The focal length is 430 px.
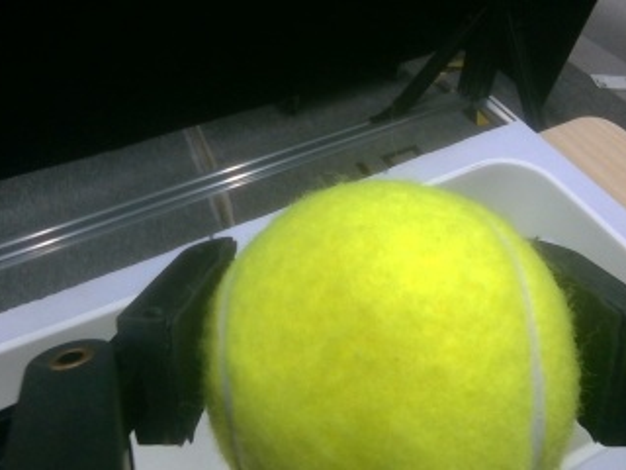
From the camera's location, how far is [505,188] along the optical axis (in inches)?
6.77

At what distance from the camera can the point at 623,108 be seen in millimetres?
1303

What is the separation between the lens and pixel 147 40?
0.91 metres

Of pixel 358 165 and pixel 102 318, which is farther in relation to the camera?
pixel 358 165

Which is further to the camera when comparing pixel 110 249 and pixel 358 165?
pixel 358 165

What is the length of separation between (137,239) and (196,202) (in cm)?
17.0

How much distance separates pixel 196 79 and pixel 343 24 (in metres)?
0.39

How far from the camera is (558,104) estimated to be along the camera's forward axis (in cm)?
132.6

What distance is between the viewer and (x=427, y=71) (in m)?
1.20

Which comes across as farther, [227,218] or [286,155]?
[286,155]

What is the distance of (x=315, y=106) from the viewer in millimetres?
1337

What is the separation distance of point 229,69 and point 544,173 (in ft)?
3.33

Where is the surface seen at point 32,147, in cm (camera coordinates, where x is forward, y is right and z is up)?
(102.0, -64.9, 20.2)

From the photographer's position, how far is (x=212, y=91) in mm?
1090

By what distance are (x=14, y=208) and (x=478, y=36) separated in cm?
132.5

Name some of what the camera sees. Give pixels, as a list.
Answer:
- yellow tennis ball (394, 331)

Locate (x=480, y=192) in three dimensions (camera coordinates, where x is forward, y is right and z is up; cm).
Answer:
(17.4, 7.0, 1.8)

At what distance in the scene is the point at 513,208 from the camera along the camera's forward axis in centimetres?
17.7
